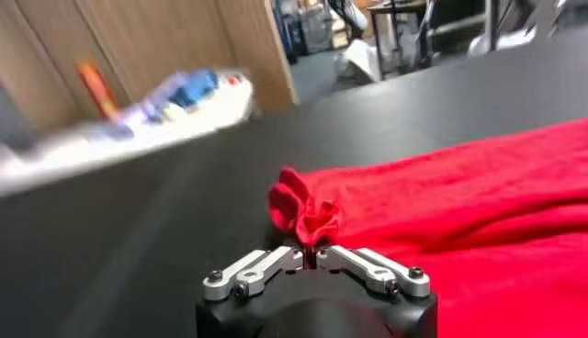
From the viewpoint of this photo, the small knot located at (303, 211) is ten inches away.
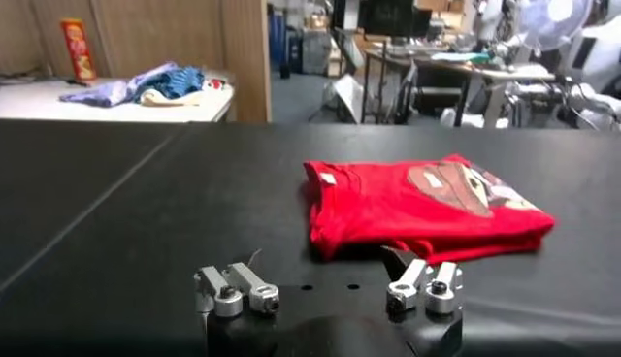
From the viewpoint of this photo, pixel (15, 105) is thirty-four inches away.
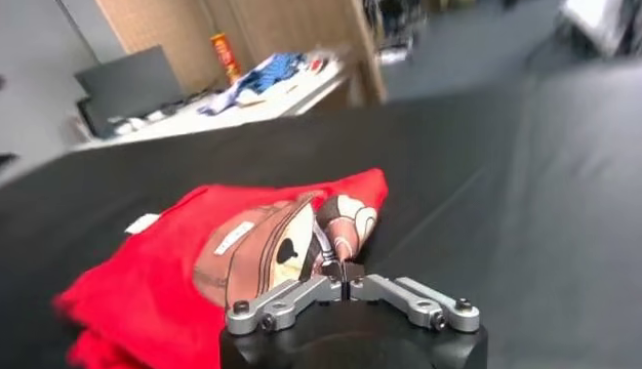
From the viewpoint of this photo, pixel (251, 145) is twenty-five inches away.
